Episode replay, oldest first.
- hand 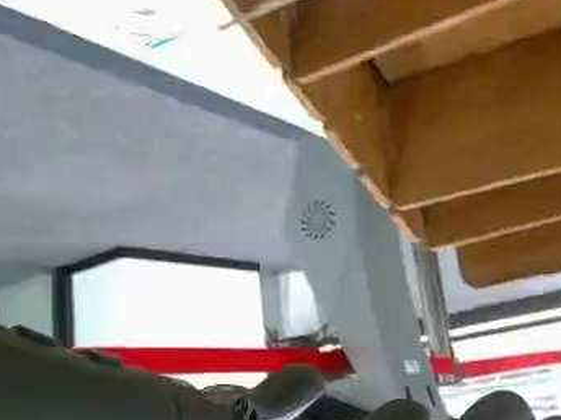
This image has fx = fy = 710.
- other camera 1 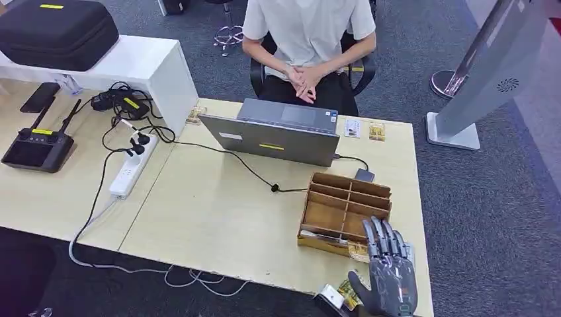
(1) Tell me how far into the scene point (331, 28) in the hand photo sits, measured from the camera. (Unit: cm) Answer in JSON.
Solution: {"answer_cm": 22}
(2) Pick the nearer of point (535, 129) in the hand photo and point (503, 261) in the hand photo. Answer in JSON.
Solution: {"answer": "point (535, 129) in the hand photo"}
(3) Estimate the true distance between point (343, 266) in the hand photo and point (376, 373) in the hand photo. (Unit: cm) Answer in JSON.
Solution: {"answer_cm": 24}
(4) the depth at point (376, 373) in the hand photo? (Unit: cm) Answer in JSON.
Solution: {"answer_cm": 146}
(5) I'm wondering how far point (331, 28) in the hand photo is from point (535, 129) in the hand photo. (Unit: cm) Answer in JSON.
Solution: {"answer_cm": 8}
